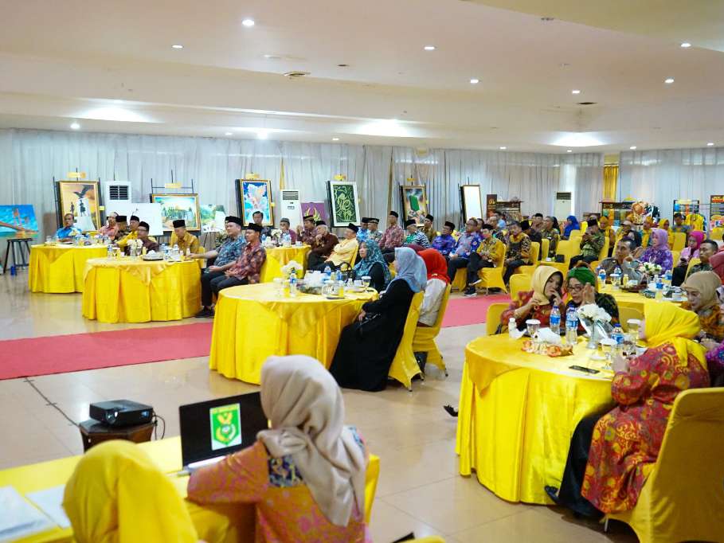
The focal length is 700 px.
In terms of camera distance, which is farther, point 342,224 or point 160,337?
point 342,224

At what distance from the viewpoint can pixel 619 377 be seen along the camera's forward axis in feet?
11.8

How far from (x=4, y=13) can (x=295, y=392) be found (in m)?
7.87

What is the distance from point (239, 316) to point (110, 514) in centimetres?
474

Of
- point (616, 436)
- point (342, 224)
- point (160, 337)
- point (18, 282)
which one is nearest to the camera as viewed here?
point (616, 436)

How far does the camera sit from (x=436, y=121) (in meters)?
15.6

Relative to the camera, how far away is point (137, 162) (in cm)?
1632

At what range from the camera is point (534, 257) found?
13117mm

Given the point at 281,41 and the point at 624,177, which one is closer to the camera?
the point at 281,41

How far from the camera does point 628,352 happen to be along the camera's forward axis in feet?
13.6

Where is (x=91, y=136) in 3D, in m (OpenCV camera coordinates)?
(-6.10, -3.04, 15.73)

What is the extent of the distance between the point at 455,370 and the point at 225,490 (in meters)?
5.03

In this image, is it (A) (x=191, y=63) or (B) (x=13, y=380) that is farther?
(A) (x=191, y=63)

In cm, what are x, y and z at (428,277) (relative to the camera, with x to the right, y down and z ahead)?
(76, 7, 795)

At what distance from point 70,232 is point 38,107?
7.65 feet

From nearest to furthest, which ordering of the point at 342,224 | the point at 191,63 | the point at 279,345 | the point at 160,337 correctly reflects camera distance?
the point at 279,345 < the point at 160,337 < the point at 191,63 < the point at 342,224

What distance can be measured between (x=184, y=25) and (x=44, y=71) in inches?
173

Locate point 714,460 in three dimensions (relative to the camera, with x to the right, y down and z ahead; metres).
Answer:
(1.72, 0.92, 3.38)

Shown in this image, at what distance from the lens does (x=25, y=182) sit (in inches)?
595

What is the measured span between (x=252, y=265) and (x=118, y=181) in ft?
25.3

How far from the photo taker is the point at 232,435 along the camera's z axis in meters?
2.64

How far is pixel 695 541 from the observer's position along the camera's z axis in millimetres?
3478

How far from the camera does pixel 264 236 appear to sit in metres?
15.1
